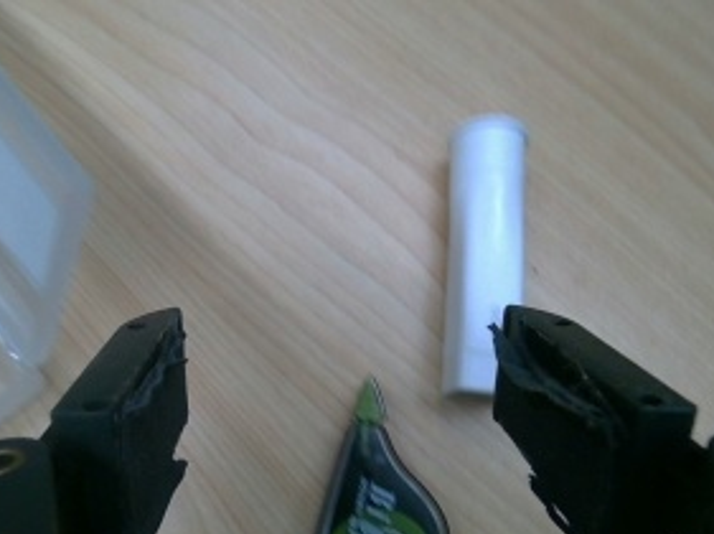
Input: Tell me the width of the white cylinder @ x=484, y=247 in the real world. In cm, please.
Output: 2.3 centimetres
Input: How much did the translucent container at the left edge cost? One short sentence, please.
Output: The photo can't tell me what it cost.
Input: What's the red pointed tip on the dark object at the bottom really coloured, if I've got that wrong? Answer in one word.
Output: Green
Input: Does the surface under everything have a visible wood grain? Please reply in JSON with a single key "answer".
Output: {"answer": "yes"}
